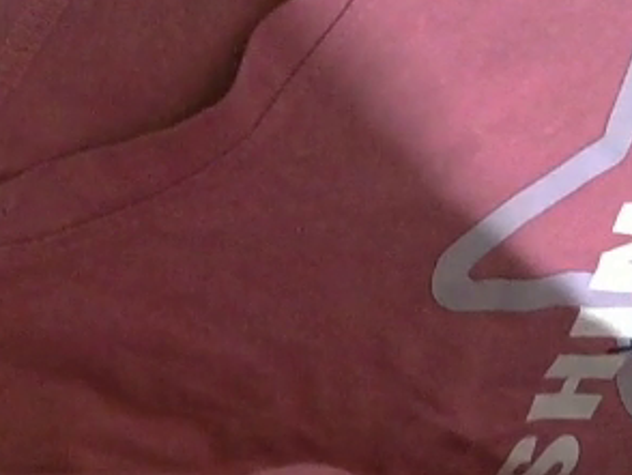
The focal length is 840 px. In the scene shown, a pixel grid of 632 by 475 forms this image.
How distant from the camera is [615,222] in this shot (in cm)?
27.1

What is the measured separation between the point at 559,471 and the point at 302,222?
0.15 meters

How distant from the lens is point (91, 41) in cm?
17.0

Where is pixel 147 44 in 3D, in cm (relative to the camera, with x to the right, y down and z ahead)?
(-3.6, -4.1, 17.6)

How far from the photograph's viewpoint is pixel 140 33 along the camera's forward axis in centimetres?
17.5

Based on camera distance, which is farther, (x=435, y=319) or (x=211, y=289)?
(x=435, y=319)

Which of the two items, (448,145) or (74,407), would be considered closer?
(74,407)

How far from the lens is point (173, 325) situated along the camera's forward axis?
8.19 inches

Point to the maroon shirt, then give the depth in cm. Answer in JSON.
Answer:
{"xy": [398, 140], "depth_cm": 21.8}

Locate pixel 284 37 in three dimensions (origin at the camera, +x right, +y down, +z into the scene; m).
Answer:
(-0.007, -0.044, 0.190)

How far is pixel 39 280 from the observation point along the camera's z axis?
0.18 m

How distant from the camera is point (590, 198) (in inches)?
10.29

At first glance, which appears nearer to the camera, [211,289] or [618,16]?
[211,289]

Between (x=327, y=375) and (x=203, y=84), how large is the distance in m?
0.10

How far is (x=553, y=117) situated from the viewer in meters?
0.24

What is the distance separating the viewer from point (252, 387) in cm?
22.7

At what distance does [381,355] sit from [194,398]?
0.06 metres
